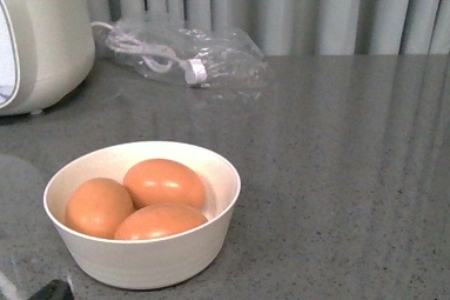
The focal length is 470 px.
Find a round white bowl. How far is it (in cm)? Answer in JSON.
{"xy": [154, 264], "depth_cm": 24.7}
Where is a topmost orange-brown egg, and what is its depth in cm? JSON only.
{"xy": [156, 181], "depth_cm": 30.1}
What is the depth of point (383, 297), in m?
0.263
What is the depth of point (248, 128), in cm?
47.0
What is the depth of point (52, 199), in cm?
27.5
